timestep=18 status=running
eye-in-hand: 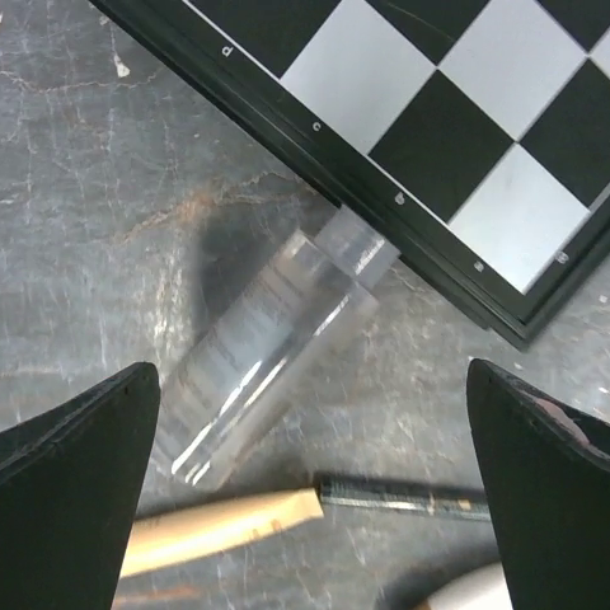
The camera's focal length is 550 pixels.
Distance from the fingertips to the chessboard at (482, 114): 0.101m.
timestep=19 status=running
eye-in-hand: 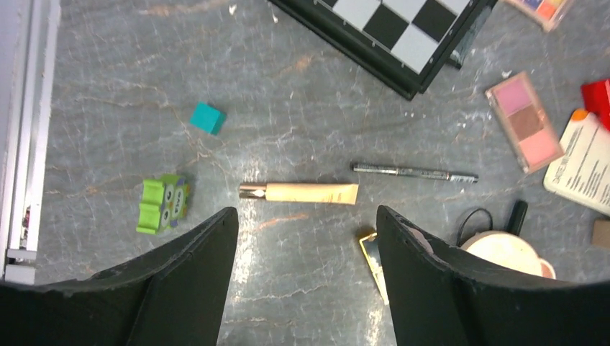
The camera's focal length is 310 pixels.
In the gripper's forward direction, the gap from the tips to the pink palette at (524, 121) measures 0.182m.
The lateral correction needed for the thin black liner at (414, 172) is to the right.
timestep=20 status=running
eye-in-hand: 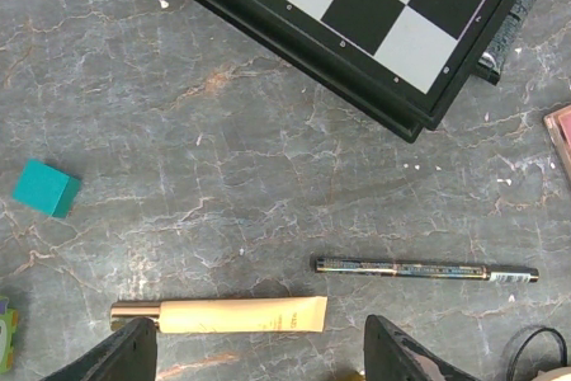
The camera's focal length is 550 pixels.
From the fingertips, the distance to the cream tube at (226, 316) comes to 0.171m.
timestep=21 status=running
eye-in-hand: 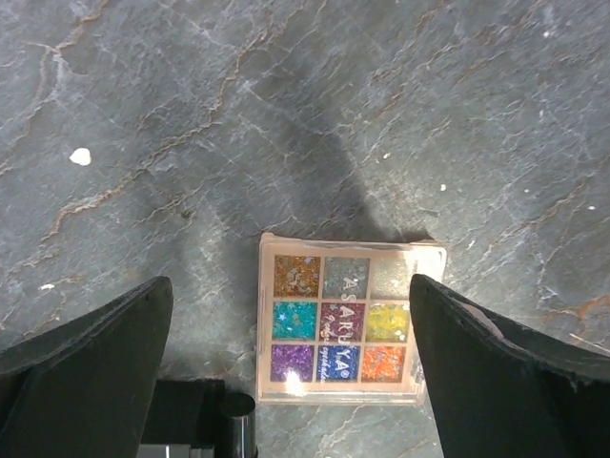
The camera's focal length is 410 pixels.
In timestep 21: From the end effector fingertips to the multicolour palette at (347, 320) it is 0.035m.
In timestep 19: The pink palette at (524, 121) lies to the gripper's right.
